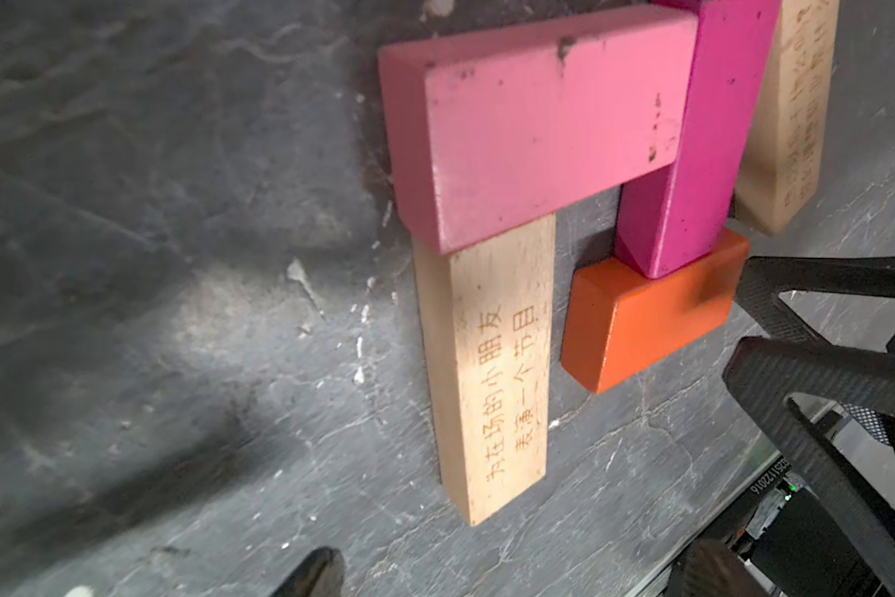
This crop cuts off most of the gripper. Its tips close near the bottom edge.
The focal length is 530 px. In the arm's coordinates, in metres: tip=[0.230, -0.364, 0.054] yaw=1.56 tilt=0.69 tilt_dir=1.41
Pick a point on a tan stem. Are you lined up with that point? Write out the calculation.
Tan stem: at (491, 370)
Spot straight below the gripper: (403, 437)
Error right in the image ≈ 0.015 m
Error up in the image ≈ 0.021 m
Image right, in the arm's axes = (cos(yaw), sin(yaw)) = (cos(1.56), sin(1.56)) = (0.011, 1.000)
Image up, in the arm's axes = (-sin(yaw), cos(yaw)) = (-1.000, 0.011)
Move = error right × image right + error up × image up = 0.015 × (0.011, 1.000) + 0.021 × (-1.000, 0.011) = (-0.021, 0.015) m
New position = tip + move = (0.230, -0.364) + (-0.021, 0.015) = (0.209, -0.349) m
Length of the move = √((-0.021)² + 0.015²) = 0.026 m
Lined up (within 0.02 m)? 0.026 ≥ 0.02, so no
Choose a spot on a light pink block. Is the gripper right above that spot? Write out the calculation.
Light pink block: at (540, 113)
Spot straight below the gripper: (403, 437)
Error right in the image ≈ 0.024 m
Error up in the image ≈ 0.068 m
Image right, in the arm's axes = (cos(yaw), sin(yaw)) = (cos(1.56), sin(1.56)) = (0.011, 1.000)
Image up, in the arm's axes = (-sin(yaw), cos(yaw)) = (-1.000, 0.011)
Move = error right × image right + error up × image up = 0.024 × (0.011, 1.000) + 0.068 × (-1.000, 0.011) = (-0.068, 0.025) m
New position = tip + move = (0.230, -0.364) + (-0.068, 0.025) = (0.162, -0.339) m
Length of the move = √((-0.068)² + 0.025²) = 0.072 m
Lined up (within 0.02 m)? 0.072 ≥ 0.02, so no
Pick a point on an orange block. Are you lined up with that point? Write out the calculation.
Orange block: at (647, 312)
Spot straight below the gripper: (403, 437)
Error right in the image ≈ 0.063 m
Error up in the image ≈ 0.015 m
Image right, in the arm's axes = (cos(yaw), sin(yaw)) = (cos(1.56), sin(1.56)) = (0.011, 1.000)
Image up, in the arm's axes = (-sin(yaw), cos(yaw)) = (-1.000, 0.011)
Move = error right × image right + error up × image up = 0.063 × (0.011, 1.000) + 0.015 × (-1.000, 0.011) = (-0.014, 0.063) m
New position = tip + move = (0.230, -0.364) + (-0.014, 0.063) = (0.216, -0.301) m
Length of the move = √((-0.014)² + 0.063²) = 0.065 m
Lined up (within 0.02 m)? 0.065 ≥ 0.02, so no
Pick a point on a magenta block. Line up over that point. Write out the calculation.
Magenta block: at (695, 129)
Spot straight below the gripper: (403, 437)
Error right in the image ≈ 0.069 m
Error up in the image ≈ 0.058 m
Image right, in the arm's axes = (cos(yaw), sin(yaw)) = (cos(1.56), sin(1.56)) = (0.011, 1.000)
Image up, in the arm's axes = (-sin(yaw), cos(yaw)) = (-1.000, 0.011)
Move = error right × image right + error up × image up = 0.069 × (0.011, 1.000) + 0.058 × (-1.000, 0.011) = (-0.057, 0.070) m
New position = tip + move = (0.230, -0.364) + (-0.057, 0.070) = (0.173, -0.294) m
Length of the move = √((-0.057)² + 0.070²) = 0.090 m
Lined up before the move (within 0.02 m)? 0.090 ≥ 0.02, so no
